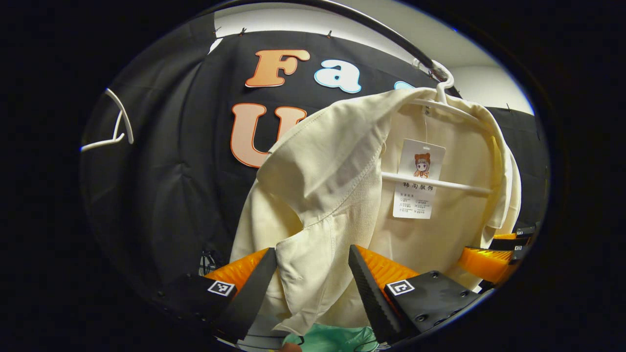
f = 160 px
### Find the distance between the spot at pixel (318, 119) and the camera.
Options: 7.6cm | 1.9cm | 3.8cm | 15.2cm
15.2cm

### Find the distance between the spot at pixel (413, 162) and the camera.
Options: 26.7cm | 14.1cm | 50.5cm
14.1cm

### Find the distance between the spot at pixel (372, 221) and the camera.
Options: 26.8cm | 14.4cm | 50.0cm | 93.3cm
14.4cm

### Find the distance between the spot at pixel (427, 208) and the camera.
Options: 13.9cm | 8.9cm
13.9cm

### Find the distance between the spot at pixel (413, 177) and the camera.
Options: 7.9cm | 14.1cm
14.1cm

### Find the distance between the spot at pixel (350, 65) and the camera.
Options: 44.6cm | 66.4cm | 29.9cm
66.4cm

